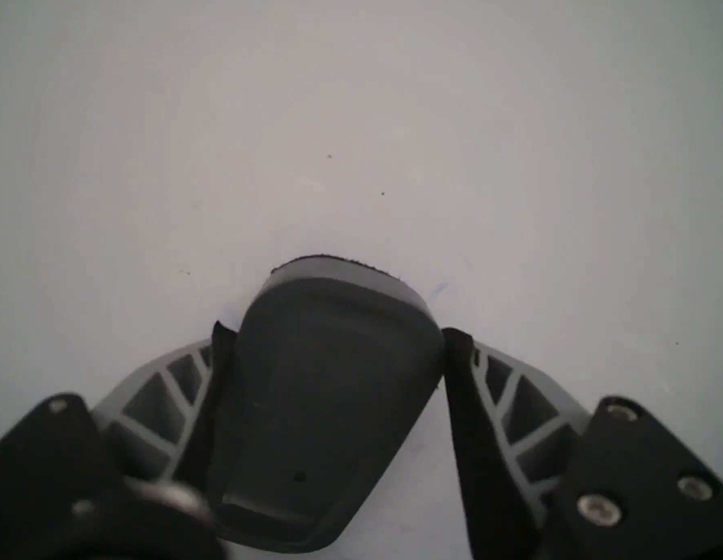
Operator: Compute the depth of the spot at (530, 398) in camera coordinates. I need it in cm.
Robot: 8.9 centimeters.
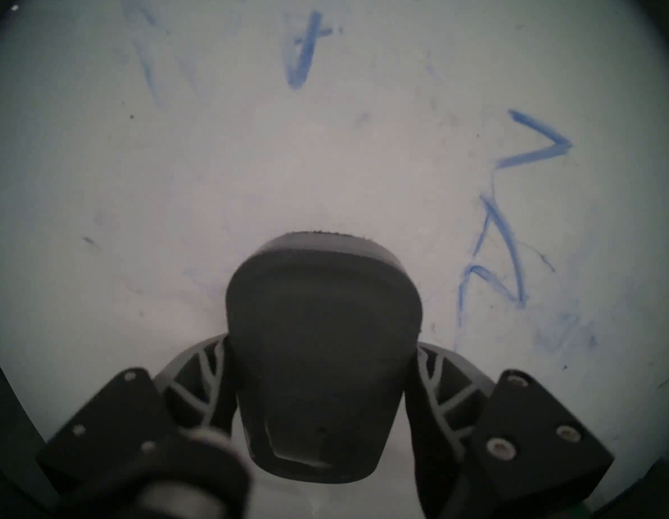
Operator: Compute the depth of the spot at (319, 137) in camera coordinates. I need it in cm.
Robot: 8.2 centimeters.
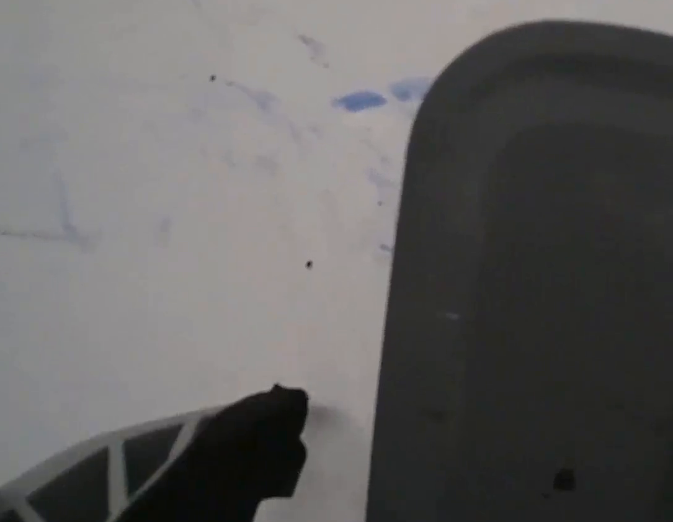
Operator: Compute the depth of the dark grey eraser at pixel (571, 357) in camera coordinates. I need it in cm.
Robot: 8.7 centimeters.
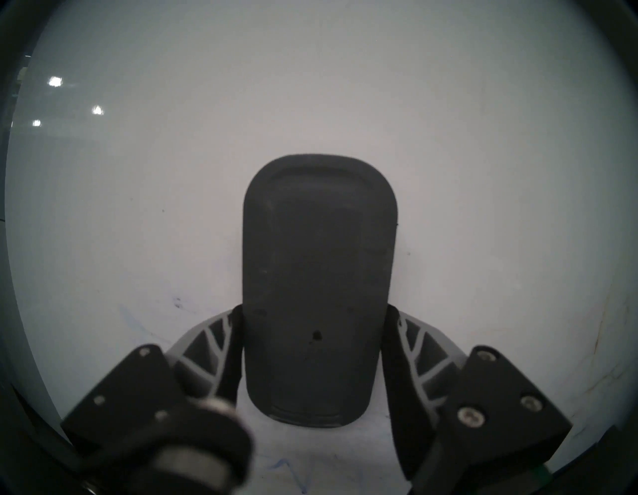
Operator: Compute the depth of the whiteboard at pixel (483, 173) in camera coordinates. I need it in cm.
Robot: 9.9 centimeters.
